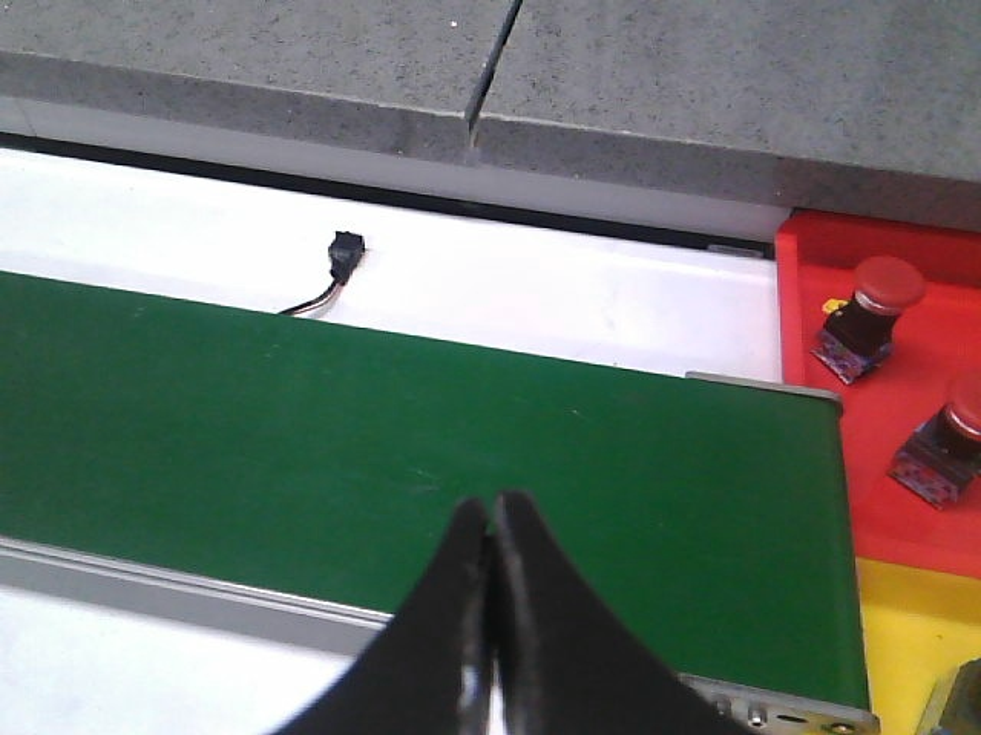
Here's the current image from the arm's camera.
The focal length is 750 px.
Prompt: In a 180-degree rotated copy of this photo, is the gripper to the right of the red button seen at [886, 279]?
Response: yes

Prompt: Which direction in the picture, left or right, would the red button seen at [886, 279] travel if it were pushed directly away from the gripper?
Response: right

